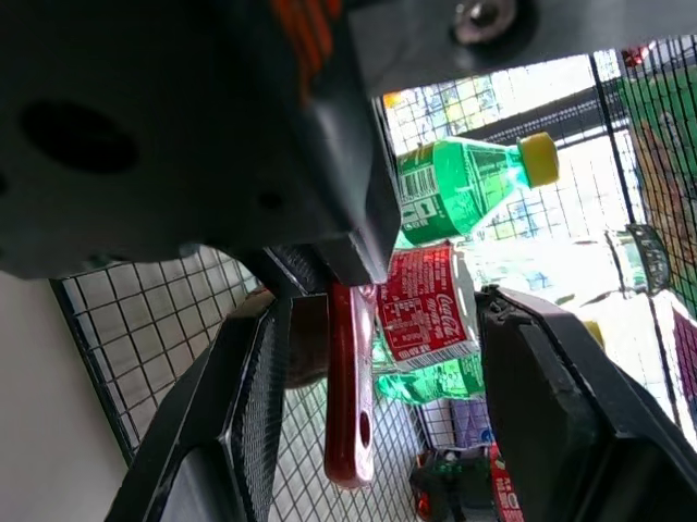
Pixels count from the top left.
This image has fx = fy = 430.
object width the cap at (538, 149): 1.7 centimetres
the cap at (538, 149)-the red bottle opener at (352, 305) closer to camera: the red bottle opener
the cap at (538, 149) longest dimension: 2.9 centimetres
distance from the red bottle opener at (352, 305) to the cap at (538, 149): 19.0 centimetres
